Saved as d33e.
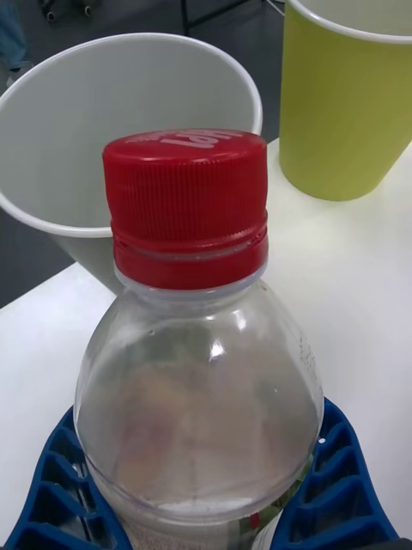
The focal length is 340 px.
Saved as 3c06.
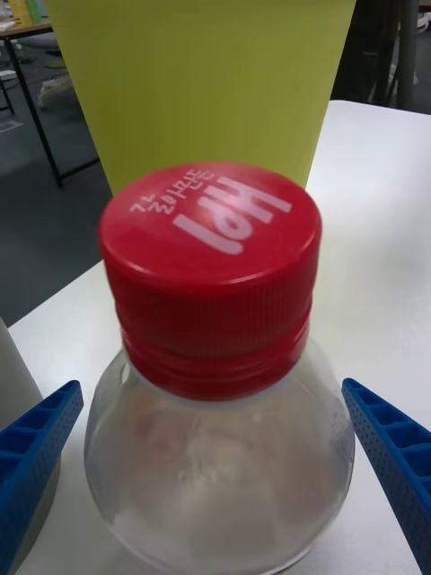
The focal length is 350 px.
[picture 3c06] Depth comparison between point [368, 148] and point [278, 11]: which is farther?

Point [368, 148]

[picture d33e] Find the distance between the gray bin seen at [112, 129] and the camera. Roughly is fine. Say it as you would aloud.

Thirty-six centimetres

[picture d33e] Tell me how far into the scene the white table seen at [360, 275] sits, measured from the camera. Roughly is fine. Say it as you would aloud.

Forty-three centimetres

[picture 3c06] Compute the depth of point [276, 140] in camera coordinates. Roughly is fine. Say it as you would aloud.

Twenty-two centimetres

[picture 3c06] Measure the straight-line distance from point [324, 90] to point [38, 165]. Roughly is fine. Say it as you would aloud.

Two hundred thirty-seven centimetres

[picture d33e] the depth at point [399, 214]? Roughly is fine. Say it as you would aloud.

Forty-six centimetres

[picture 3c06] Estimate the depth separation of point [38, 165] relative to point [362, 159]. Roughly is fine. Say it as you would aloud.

One hundred sixty-five centimetres

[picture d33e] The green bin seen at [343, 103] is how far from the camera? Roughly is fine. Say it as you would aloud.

Thirty-three centimetres

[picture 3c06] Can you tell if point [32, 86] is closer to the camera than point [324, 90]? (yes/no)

No

